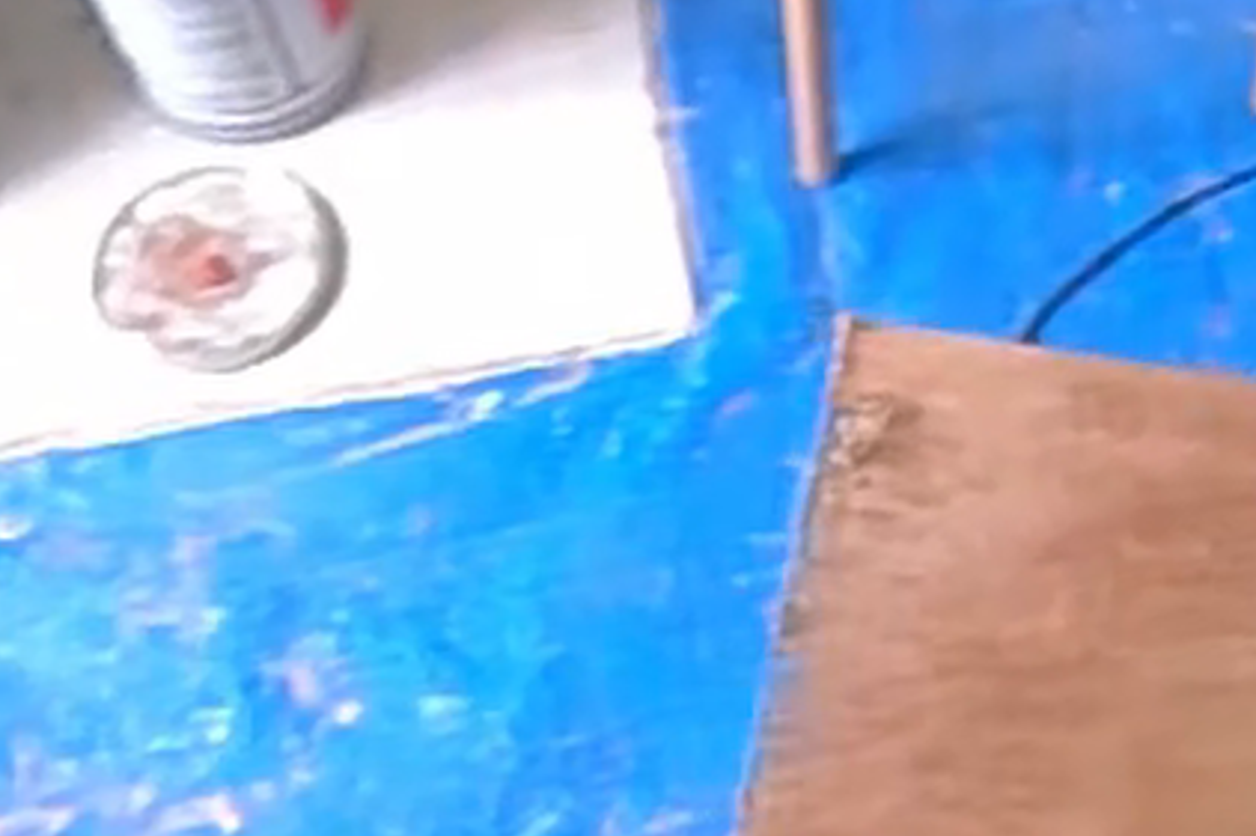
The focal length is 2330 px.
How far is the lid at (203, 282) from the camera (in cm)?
157.9
